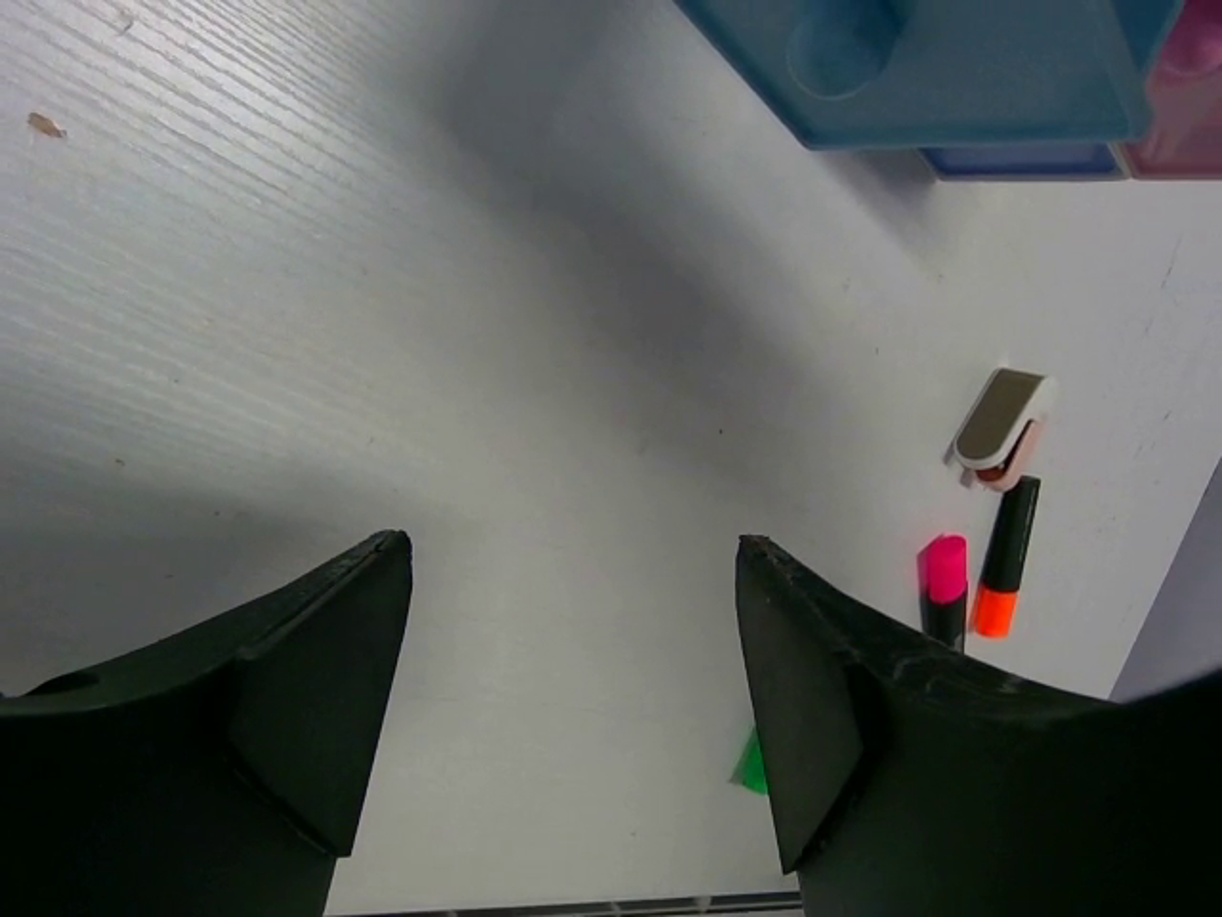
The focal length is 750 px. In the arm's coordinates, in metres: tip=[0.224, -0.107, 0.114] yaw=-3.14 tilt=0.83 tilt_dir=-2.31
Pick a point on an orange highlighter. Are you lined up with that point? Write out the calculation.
Orange highlighter: at (1003, 554)
Spot straight below the gripper: (379, 438)
Gap right in the picture: about 0.382 m
Gap up in the picture: about -0.134 m
Picture right, in the arm's axes = (cos(yaw), sin(yaw)) = (cos(-3.14), sin(-3.14)) = (-1.000, -0.002)
Picture up, in the arm's axes = (-sin(yaw), cos(yaw)) = (0.002, -1.000)
Move = gap right * picture right + gap up * picture up = 0.382 * (-1.000, -0.002) + (-0.134) * (0.002, -1.000) = (-0.382, 0.133) m
Target = tip + move = (0.224, -0.107) + (-0.382, 0.133) = (-0.158, 0.026) m
Length of the move = sqrt((-0.382)^2 + 0.133^2) = 0.404 m
Lined up (within 0.02 m)? 0.404 >= 0.02, so no
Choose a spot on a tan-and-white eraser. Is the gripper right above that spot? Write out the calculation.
Tan-and-white eraser: at (997, 426)
Spot straight below the gripper: (379, 438)
Gap right in the picture: about 0.328 m
Gap up in the picture: about -0.041 m
Picture right, in the arm's axes = (cos(yaw), sin(yaw)) = (cos(-3.14), sin(-3.14)) = (-1.000, -0.002)
Picture up, in the arm's axes = (-sin(yaw), cos(yaw)) = (0.002, -1.000)
Move = gap right * picture right + gap up * picture up = 0.328 * (-1.000, -0.002) + (-0.041) * (0.002, -1.000) = (-0.328, 0.040) m
Target = tip + move = (0.224, -0.107) + (-0.328, 0.040) = (-0.104, -0.067) m
Length of the move = sqrt((-0.328)^2 + 0.040^2) = 0.330 m
Lined up (within 0.02 m)? 0.330 >= 0.02, so no
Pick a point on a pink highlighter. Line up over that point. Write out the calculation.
Pink highlighter: at (940, 583)
Spot straight below the gripper: (379, 438)
Gap right in the picture: about 0.311 m
Gap up in the picture: about -0.133 m
Picture right, in the arm's axes = (cos(yaw), sin(yaw)) = (cos(-3.14), sin(-3.14)) = (-1.000, -0.002)
Picture up, in the arm's axes = (-sin(yaw), cos(yaw)) = (0.002, -1.000)
Move = gap right * picture right + gap up * picture up = 0.311 * (-1.000, -0.002) + (-0.133) * (0.002, -1.000) = (-0.311, 0.132) m
Target = tip + move = (0.224, -0.107) + (-0.311, 0.132) = (-0.087, 0.025) m
Length of the move = sqrt((-0.311)^2 + 0.132^2) = 0.338 m
Lined up before the move (within 0.02 m)? 0.338 >= 0.02, so no
